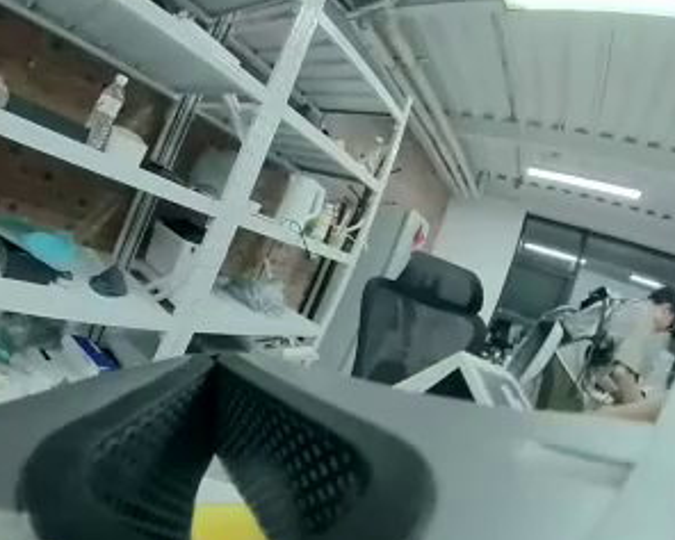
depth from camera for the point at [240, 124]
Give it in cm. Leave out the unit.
107
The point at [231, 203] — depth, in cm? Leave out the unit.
105
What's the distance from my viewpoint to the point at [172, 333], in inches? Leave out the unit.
42
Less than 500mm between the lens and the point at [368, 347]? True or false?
False
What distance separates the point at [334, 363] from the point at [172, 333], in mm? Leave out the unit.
1674
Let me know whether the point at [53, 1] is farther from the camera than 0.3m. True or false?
True
